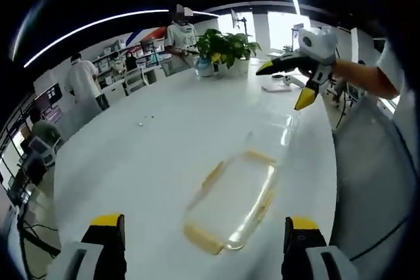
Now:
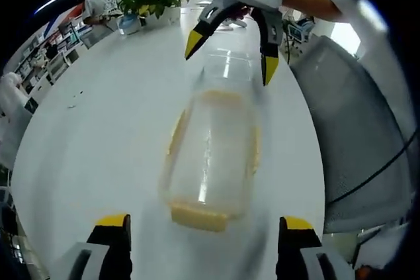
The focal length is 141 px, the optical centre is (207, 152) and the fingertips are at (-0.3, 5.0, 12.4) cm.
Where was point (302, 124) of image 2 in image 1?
[325, 189]
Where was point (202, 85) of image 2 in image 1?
[245, 145]
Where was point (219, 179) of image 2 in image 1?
[229, 217]
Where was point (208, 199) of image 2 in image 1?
[214, 228]
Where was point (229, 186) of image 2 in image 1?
[235, 222]
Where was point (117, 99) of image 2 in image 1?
[178, 133]
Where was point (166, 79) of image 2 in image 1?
[221, 130]
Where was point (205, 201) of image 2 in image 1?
[211, 229]
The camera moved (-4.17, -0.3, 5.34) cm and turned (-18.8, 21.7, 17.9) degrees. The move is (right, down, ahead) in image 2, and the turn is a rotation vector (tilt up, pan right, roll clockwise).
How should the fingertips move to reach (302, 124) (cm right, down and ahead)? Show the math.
Same point in image 1: (325, 189)
Lens distortion: too large to triangulate
Depth ~ 21.6 cm
Right of the camera ~ 18.0 cm
Down from the camera ~ -5.2 cm
From the fingertips = (right, down, depth) - fingertips = (18.0, -5.2, 21.6) - (-0.3, 5.0, 12.4) = (18.3, -10.2, 9.2) cm
Between the fingers? no
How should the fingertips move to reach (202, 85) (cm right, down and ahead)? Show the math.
Same point in image 1: (245, 145)
Lens distortion: too large to triangulate
Depth ~ 24.5 cm
Right of the camera ~ -0.9 cm
Down from the camera ~ -12.8 cm
From the fingertips = (right, down, depth) - fingertips = (-0.9, -12.8, 24.5) - (-0.3, 5.0, 12.4) = (-0.6, -17.8, 12.1) cm
Between the fingers? no
